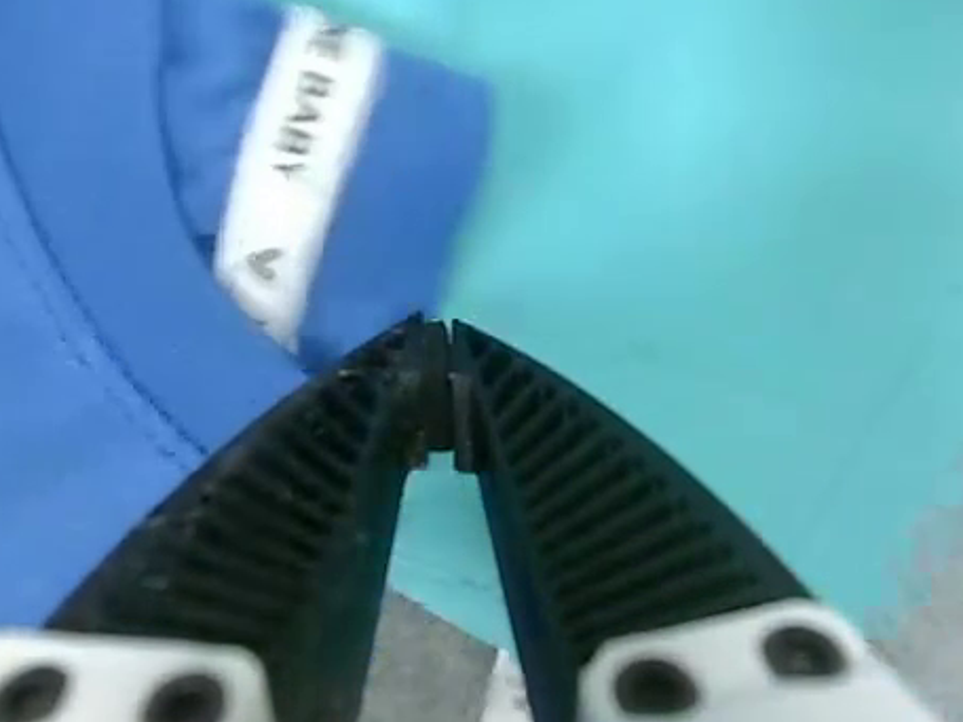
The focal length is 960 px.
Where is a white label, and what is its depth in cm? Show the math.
Position in the image: (284, 182)
Endpoints: (247, 310), (339, 25)
Size in pixels = √((339 − 247)² + (310 − 25)²) = 299 px
Physical size ≈ 4.0 cm
Distance = focal length × physical size / size in pixels = 960 × 4.0 / 299 = 12.8 cm
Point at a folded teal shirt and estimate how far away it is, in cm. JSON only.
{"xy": [735, 43], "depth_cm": 15.1}
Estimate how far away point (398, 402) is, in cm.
11.7
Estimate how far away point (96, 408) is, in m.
0.127
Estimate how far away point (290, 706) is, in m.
0.076
